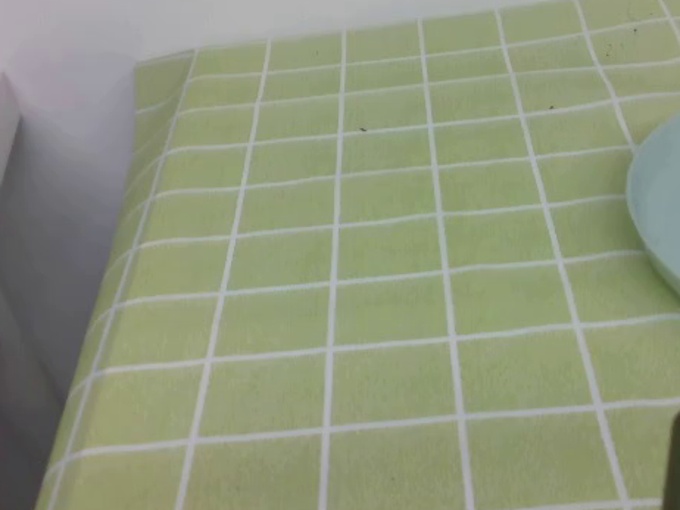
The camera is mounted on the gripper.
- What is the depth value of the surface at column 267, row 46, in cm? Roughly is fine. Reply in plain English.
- Maybe 60 cm.
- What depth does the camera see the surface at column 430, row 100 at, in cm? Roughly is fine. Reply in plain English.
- Looks like 51 cm.
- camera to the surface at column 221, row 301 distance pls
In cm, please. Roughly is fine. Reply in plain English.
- The camera is 40 cm from the surface at column 221, row 301.
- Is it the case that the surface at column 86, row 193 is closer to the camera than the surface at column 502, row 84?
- no
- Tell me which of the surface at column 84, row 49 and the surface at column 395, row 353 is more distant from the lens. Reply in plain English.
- The surface at column 84, row 49 is further away.
